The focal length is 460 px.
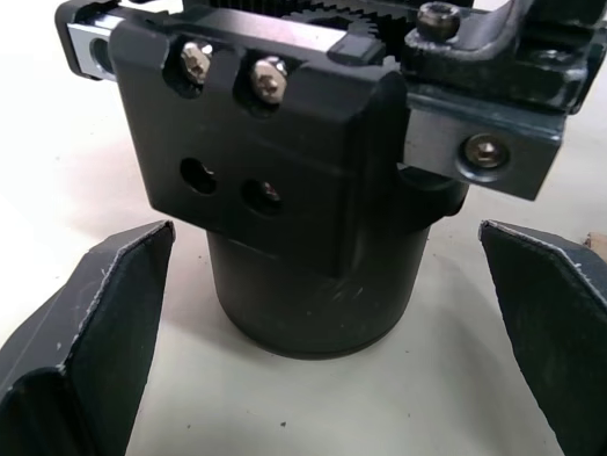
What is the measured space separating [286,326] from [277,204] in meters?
0.034

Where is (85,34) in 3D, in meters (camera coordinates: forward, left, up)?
(0.071, 0.035, 0.031)

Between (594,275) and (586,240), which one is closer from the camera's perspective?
(594,275)

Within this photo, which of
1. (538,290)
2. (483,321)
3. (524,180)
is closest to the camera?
(524,180)

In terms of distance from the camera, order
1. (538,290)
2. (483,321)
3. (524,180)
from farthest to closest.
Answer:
(483,321), (538,290), (524,180)

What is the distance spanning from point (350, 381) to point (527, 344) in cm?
3.4

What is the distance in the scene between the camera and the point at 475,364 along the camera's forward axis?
0.095 meters

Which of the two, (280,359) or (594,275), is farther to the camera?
(280,359)

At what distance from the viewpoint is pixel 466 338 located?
9.9 cm

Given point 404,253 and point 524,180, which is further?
point 404,253

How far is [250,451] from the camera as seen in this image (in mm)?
81

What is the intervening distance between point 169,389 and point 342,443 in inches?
1.35

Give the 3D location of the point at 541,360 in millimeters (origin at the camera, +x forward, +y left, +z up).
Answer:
(79, -40, -22)

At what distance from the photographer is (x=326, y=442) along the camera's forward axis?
8.3 centimetres

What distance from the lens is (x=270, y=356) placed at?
0.096 metres

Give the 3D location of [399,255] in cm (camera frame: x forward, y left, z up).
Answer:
(7.9, -1.6, -0.5)

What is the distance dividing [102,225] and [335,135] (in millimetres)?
86

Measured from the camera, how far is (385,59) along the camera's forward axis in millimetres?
60

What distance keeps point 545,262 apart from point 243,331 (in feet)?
0.196

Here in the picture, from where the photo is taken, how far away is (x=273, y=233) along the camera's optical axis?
6.4 centimetres

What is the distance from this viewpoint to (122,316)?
0.073m

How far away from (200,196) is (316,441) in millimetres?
49

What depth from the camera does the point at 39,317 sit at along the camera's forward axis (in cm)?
6.3
